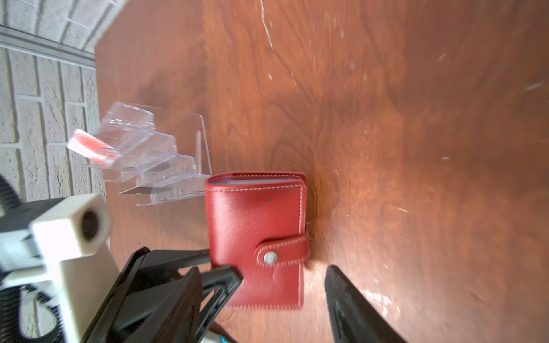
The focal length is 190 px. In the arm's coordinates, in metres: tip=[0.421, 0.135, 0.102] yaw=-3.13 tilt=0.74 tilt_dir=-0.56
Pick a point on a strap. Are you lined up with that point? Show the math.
Strap: pixel (288, 250)
Going straight down, the gripper lands at: (307, 236)
Gap right in the image ~ -0.010 m
Gap up in the image ~ -0.010 m
Image right, in the arm's axes = (cos(yaw), sin(yaw)) = (cos(-3.13), sin(-3.13)) = (-1.000, -0.012)
Image up, in the arm's axes = (-sin(yaw), cos(yaw)) = (0.012, -1.000)
Move = gap right * image right + gap up * image up = -0.010 * (-1.000, -0.012) + (-0.010) * (0.012, -1.000) = (0.010, 0.010) m
New position = tip + move = (0.421, 0.135) + (0.010, 0.010) = (0.431, 0.145) m
Length of the move = sqrt(0.010**2 + 0.010**2) = 0.014 m
Lined up (within 0.02 m)? 0.014 < 0.02, so yes
